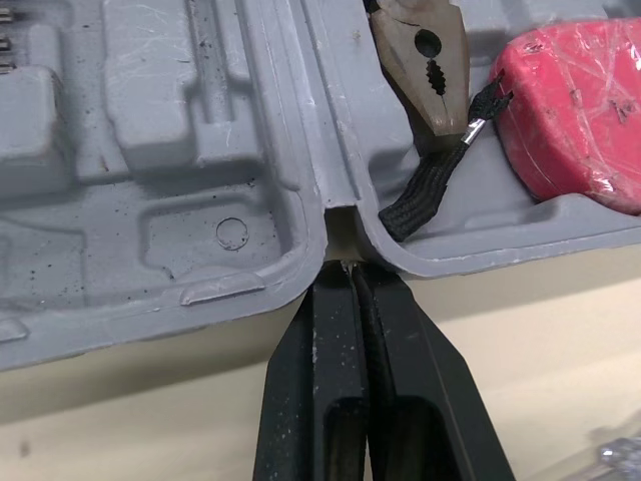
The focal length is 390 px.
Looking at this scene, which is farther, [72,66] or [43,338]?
[72,66]

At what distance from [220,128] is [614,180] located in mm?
99

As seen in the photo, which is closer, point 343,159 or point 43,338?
point 43,338

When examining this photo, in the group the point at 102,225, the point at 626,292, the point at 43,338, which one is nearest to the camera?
the point at 43,338

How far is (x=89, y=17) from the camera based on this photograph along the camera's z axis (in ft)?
0.34

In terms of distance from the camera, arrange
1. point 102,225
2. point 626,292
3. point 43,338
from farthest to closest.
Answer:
point 626,292, point 102,225, point 43,338

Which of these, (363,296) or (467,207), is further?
(467,207)

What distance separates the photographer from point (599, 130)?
3.98 inches

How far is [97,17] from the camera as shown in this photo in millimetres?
103

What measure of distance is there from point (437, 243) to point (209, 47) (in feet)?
0.25

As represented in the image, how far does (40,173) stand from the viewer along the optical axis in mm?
85

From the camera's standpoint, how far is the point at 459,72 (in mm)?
104

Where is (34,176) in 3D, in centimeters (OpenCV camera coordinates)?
(-6.3, -1.5, 8.5)

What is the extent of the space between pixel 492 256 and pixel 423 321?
2.6cm

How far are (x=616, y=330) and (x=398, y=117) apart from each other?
0.09 meters

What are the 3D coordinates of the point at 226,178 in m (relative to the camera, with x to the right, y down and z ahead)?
(-0.023, -0.016, 0.096)

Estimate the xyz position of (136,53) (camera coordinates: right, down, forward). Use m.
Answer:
(-0.044, -0.046, 0.093)

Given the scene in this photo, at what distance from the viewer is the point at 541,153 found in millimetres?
103

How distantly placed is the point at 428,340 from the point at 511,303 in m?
0.05

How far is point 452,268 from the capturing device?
0.271 ft

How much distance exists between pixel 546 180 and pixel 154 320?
10.2cm

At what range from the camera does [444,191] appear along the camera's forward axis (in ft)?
0.34

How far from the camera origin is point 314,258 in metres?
0.08
